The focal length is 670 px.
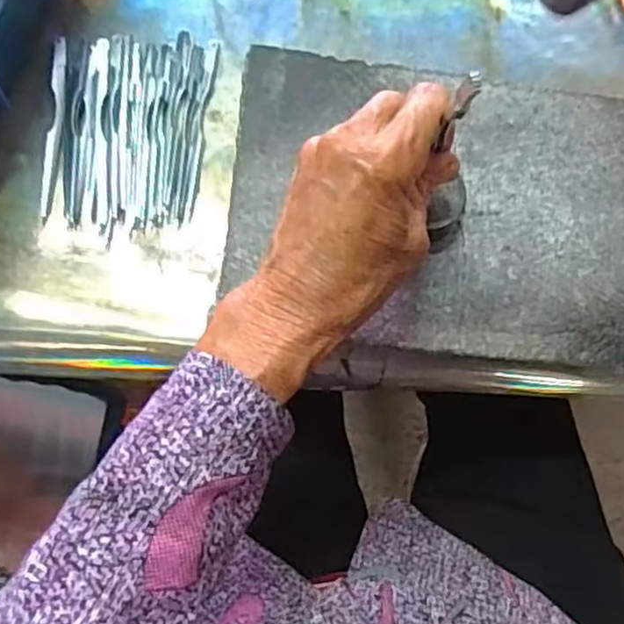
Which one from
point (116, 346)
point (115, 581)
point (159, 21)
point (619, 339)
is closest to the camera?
point (115, 581)

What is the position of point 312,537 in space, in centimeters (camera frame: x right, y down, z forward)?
(0.2, 17.5, 49.3)

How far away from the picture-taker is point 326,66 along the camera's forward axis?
14.93 inches

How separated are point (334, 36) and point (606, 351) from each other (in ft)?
0.841

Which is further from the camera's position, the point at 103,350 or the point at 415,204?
the point at 103,350

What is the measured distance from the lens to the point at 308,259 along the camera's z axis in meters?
0.272

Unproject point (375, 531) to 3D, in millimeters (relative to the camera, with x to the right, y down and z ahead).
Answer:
(40, 135, 389)

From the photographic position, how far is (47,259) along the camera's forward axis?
1.350 ft

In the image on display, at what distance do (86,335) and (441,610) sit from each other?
0.822 feet

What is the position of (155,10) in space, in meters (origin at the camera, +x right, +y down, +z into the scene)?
(-0.089, -0.174, 0.443)

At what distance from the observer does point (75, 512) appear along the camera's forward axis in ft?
0.829

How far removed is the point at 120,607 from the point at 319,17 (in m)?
0.367

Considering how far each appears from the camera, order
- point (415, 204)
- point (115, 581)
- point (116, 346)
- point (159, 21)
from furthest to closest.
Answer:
point (159, 21), point (116, 346), point (415, 204), point (115, 581)

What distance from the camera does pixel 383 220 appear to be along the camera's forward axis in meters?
0.267

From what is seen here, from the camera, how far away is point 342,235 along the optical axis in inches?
10.47

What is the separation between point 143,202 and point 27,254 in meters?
0.072

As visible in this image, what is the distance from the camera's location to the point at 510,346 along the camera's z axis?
13.62 inches

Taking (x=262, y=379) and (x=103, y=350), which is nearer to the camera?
(x=262, y=379)

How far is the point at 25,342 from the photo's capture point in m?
0.403

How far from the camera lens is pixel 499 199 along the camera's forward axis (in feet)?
1.194

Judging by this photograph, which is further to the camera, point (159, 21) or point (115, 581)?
point (159, 21)

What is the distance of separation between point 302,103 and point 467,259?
11.9 cm

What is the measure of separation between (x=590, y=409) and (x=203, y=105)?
2.435 feet
